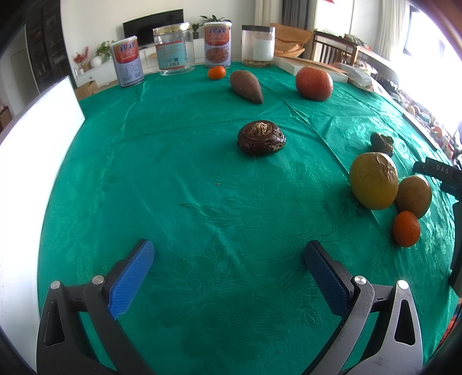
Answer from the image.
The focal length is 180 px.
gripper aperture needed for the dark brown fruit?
4.4 centimetres
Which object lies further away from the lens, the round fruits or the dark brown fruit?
the dark brown fruit
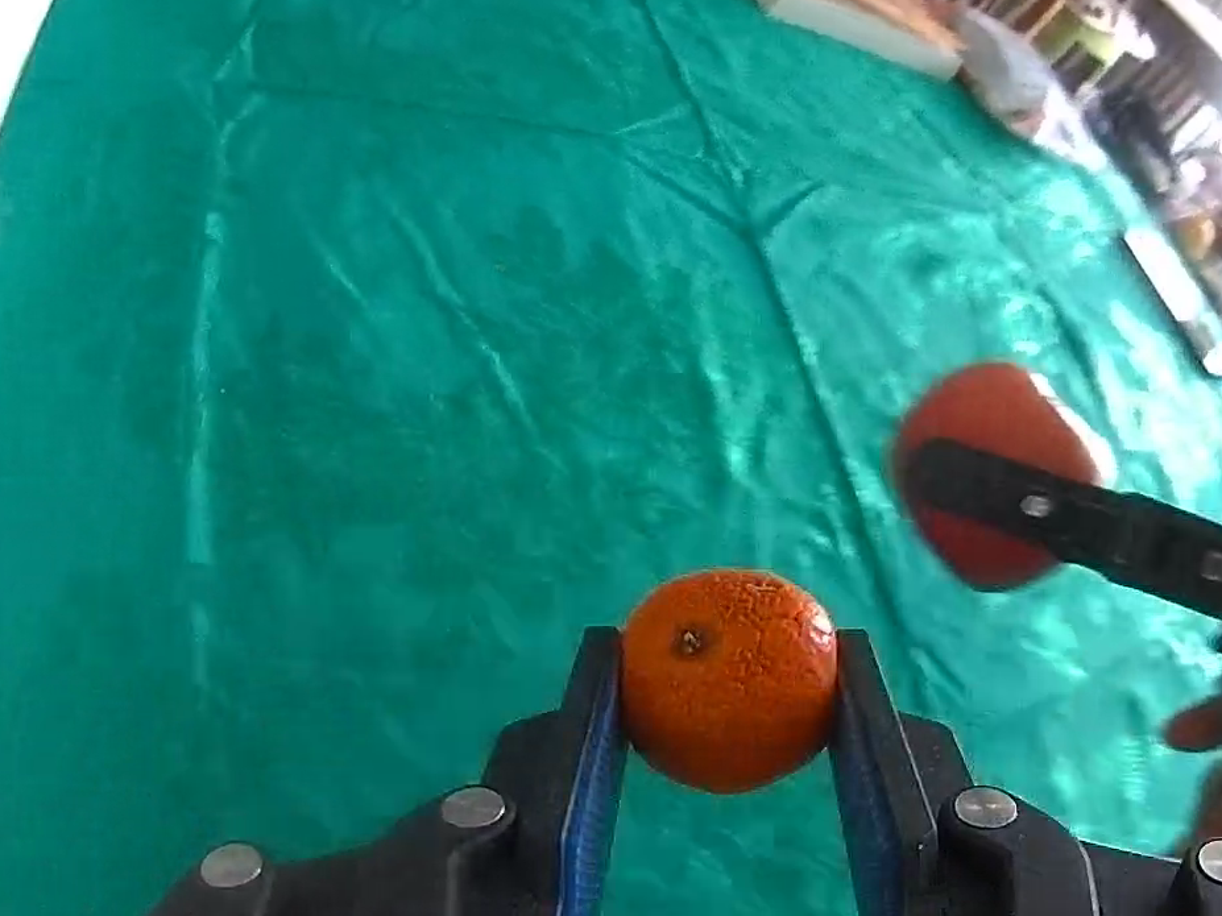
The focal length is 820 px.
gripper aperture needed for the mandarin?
3.0 centimetres
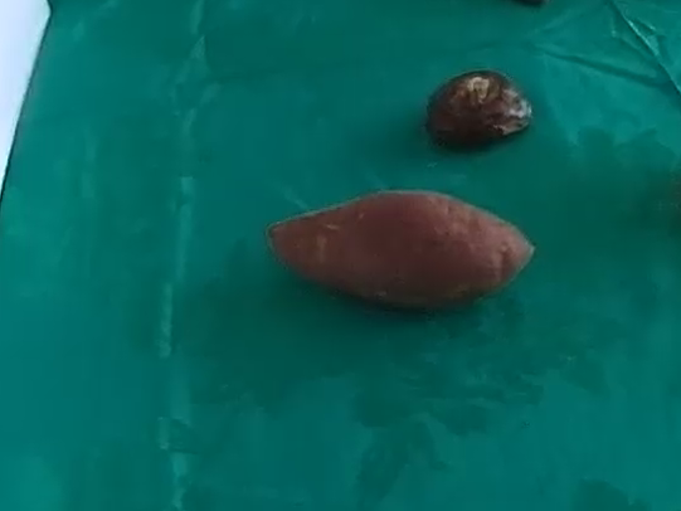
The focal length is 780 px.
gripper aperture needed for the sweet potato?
4.0 centimetres
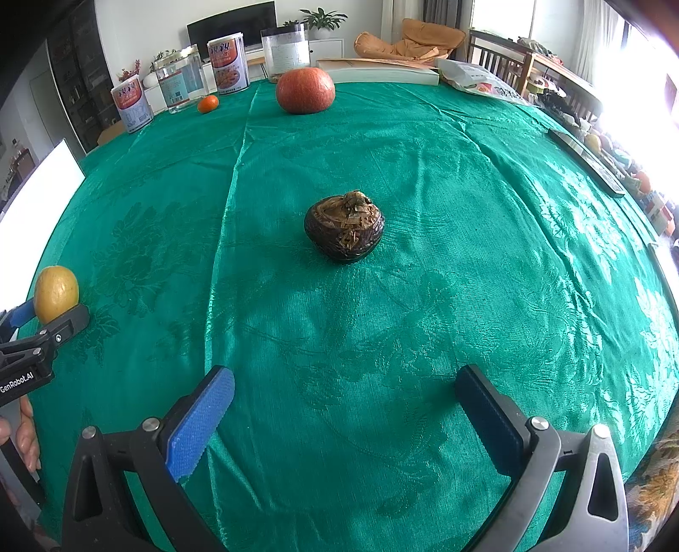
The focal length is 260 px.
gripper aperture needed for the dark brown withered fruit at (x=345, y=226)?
3.6 centimetres
